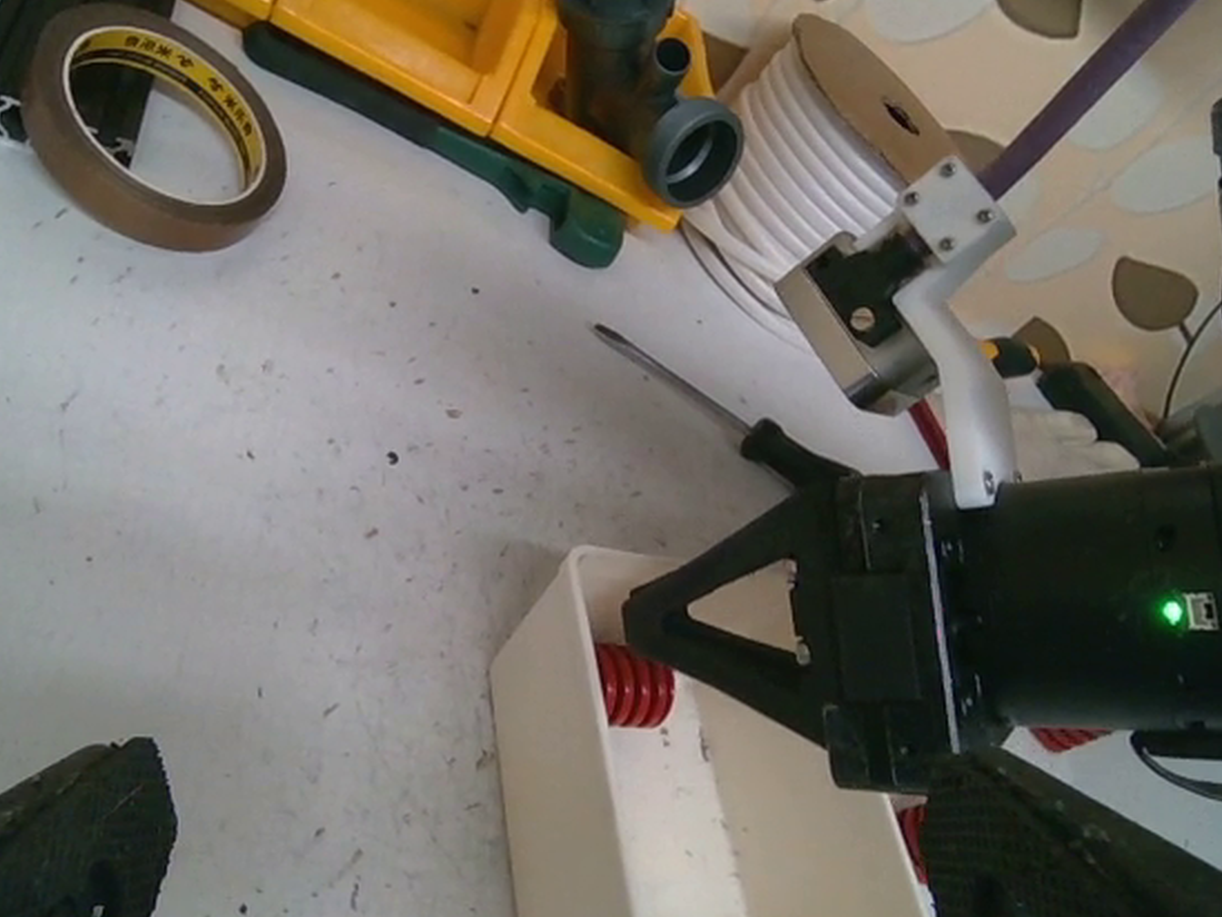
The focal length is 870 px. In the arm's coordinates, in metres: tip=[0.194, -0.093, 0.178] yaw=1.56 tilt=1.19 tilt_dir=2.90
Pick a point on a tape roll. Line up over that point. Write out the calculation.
Tape roll: at (83, 36)
Going straight down, the gripper lands: below the image
Gap right in the image ~ -0.136 m
Gap up in the image ~ 0.311 m
Image right, in the arm's axes = (cos(yaw), sin(yaw)) = (cos(1.56), sin(1.56)) = (0.011, 1.000)
Image up, in the arm's axes = (-sin(yaw), cos(yaw)) = (-1.000, 0.011)
Move = gap right * image right + gap up * image up = -0.136 * (0.011, 1.000) + 0.311 * (-1.000, 0.011) = (-0.312, -0.133) m
Goal = tip + move = (0.194, -0.093) + (-0.312, -0.133) = (-0.118, -0.226) m
Length of the move = sqrt((-0.312)**2 + (-0.133)**2) = 0.339 m
Lined up before the move (within 0.02 m)? 0.339 >= 0.02, so no
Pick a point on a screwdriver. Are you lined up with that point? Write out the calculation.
Screwdriver: at (766, 444)
Going straight down, the gripper lands: below the image
Gap right in the image ~ 0.217 m
Gap up in the image ~ 0.279 m
Image right, in the arm's axes = (cos(yaw), sin(yaw)) = (cos(1.56), sin(1.56)) = (0.011, 1.000)
Image up, in the arm's axes = (-sin(yaw), cos(yaw)) = (-1.000, 0.011)
Move = gap right * image right + gap up * image up = 0.217 * (0.011, 1.000) + 0.279 * (-1.000, 0.011) = (-0.277, 0.220) m
Goal = tip + move = (0.194, -0.093) + (-0.277, 0.220) = (-0.083, 0.127) m
Length of the move = sqrt((-0.277)**2 + 0.220**2) = 0.354 m
Lined up (within 0.02 m)? 0.354 >= 0.02, so no
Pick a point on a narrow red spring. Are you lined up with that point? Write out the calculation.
Narrow red spring: at (637, 688)
Going straight down, the gripper lands: below the image
Gap right in the image ~ 0.116 m
Gap up in the image ~ 0.107 m
Image right, in the arm's axes = (cos(yaw), sin(yaw)) = (cos(1.56), sin(1.56)) = (0.011, 1.000)
Image up, in the arm's axes = (-sin(yaw), cos(yaw)) = (-1.000, 0.011)
Move = gap right * image right + gap up * image up = 0.116 * (0.011, 1.000) + 0.107 * (-1.000, 0.011) = (-0.106, 0.117) m
Goal = tip + move = (0.194, -0.093) + (-0.106, 0.117) = (0.088, 0.024) m
Length of the move = sqrt((-0.106)**2 + 0.117**2) = 0.158 m
Lined up (within 0.02 m)? 0.158 >= 0.02, so no
